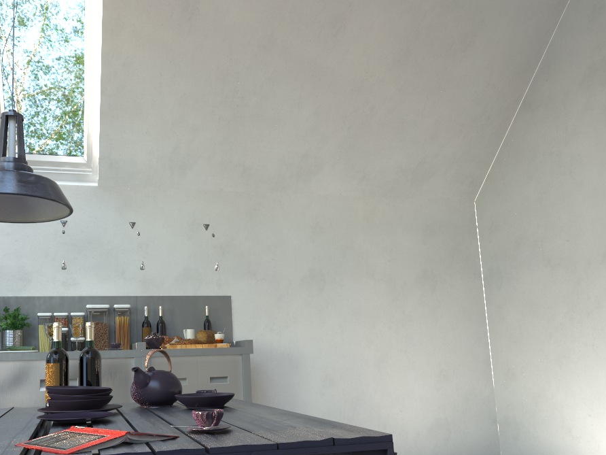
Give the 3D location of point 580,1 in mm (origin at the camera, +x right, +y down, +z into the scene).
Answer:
(2048, -1658, 4841)

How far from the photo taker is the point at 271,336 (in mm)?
4848

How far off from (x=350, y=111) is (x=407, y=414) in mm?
2573

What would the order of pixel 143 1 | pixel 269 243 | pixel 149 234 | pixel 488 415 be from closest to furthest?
pixel 143 1
pixel 149 234
pixel 269 243
pixel 488 415

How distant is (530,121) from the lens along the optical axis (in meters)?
5.25

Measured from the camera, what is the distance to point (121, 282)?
14.8 ft

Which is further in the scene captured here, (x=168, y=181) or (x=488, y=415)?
(x=488, y=415)

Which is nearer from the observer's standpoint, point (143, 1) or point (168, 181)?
point (143, 1)

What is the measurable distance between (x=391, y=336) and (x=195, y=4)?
310 cm

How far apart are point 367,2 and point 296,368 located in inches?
112

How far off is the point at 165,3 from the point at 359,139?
75.5 inches

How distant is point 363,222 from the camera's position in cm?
540

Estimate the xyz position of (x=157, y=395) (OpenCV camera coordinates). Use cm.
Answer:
(-57, 65, 222)

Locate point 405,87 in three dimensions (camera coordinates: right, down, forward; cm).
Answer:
(81, -110, 494)

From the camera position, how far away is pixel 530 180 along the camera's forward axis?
17.1 feet

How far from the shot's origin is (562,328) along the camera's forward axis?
4829mm

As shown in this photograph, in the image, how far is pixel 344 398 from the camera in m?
4.96

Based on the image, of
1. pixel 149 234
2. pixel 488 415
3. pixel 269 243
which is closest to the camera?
pixel 149 234

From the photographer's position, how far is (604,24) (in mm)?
4636

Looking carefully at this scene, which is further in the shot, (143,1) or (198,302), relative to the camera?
(198,302)

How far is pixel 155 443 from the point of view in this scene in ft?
4.18

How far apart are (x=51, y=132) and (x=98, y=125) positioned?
0.38m

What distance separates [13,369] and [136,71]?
222 centimetres
